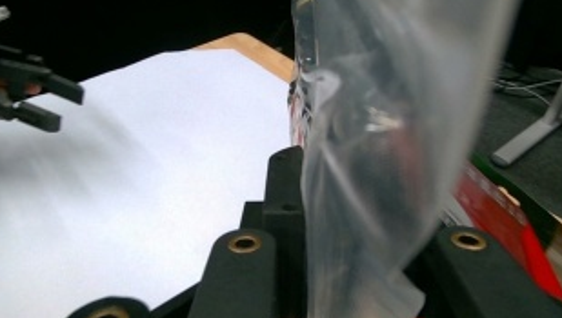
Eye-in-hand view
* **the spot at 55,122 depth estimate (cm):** 42.6
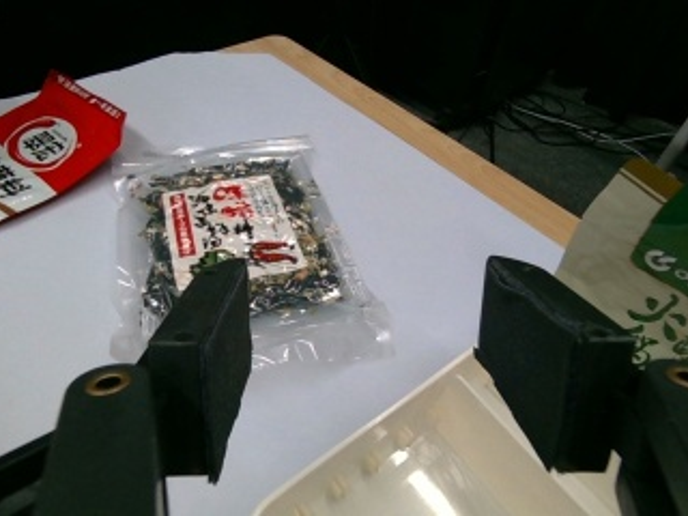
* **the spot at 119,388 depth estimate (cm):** 6.3
